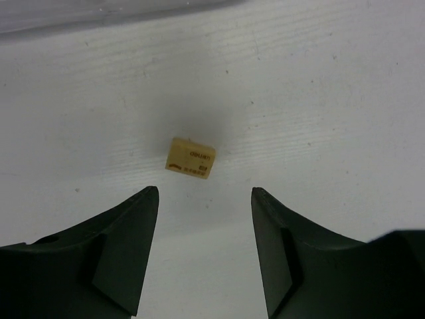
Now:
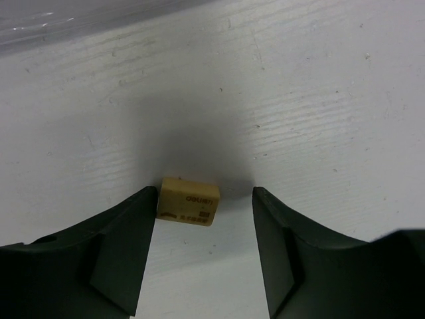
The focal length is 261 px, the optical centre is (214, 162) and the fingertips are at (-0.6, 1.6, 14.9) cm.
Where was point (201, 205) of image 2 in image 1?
[201, 160]
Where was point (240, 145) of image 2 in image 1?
[236, 117]
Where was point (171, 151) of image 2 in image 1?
[183, 117]
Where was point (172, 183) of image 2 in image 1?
[180, 141]
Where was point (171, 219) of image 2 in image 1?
[177, 170]
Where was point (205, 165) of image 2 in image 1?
[208, 130]
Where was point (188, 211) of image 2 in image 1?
[191, 164]
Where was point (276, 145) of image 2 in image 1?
[266, 119]
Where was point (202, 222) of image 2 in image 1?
[200, 175]
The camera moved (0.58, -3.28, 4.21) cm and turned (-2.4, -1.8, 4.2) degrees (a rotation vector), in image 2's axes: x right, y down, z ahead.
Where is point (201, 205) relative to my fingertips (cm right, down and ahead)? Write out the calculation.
Match in image 1: (201, 160)
Lens distortion: small
With the camera's turn undone = (201, 160) rotated by (2.4, 1.8, -4.2) degrees = (209, 150)
Shift in y = 150 − 205 = -55 px
Pixels from centre = 150 − 162 = -12 px
Depth = (focal length × move down − pixels from centre × move ahead) / shift = (261 × (-3.28) − (-12) × 4.21) / (-55) = (-856.08 − (-50.52)) / (-55) = -805.56 / (-55) = 14.6 cm
Right of the camera = (x − centre x) × depth / focal length = (201 − 214) × 14.6 / 261 = -0.7 cm
Down from the camera = (y − centre y) × depth / focal length = (205 − 162) × 14.6 / 261 = 2.4 cm
Offset = (right, down, depth) − fingertips = (-0.7, 2.4, 14.6) − (-0.6, 1.6, 14.9) = (-0.1, 0.8, -0.3) cm
Between the fingers? yes
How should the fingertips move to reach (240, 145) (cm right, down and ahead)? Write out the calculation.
Match in image 1: (236, 117)
Lens distortion: small
With the camera's turn undone = (236, 117) rotated by (2.4, 1.8, -4.2) degrees = (241, 104)
Shift in y = 104 − 145 = -41 px
Pixels from centre = 104 − 162 = -58 px
Depth = (focal length × move down − pixels from centre × move ahead) / shift = (261 × (-3.28) − (-58) × 4.21) / (-41) = (-856.08 − (-244.18)) / (-41) = -611.9 / (-41) = 14.9 cm
Right of the camera = (x − centre x) × depth / focal length = (240 − 214) × 14.9 / 261 = 1.5 cm
Down from the camera = (y − centre y) × depth / focal length = (145 − 162) × 14.9 / 261 = -1.0 cm
Offset = (right, down, depth) − fingertips = (1.5, -1.0, 14.9) − (-0.6, 1.6, 14.9) = (2.1, -2.6, 0.0) cm
Between the fingers? no
